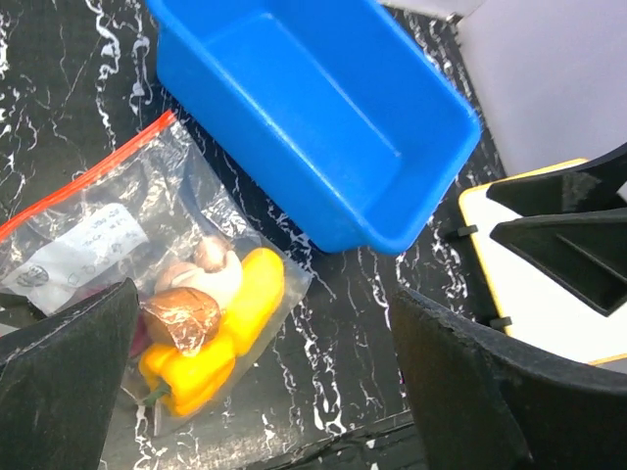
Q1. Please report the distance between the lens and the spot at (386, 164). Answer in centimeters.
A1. 67.8 centimeters

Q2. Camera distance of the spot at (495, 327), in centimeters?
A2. 65.9 centimeters

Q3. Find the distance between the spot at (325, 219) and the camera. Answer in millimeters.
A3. 496 millimeters

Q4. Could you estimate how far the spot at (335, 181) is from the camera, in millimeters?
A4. 612 millimeters

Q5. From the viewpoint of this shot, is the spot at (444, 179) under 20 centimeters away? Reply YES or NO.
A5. NO

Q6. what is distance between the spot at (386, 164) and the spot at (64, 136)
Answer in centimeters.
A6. 45.5 centimeters

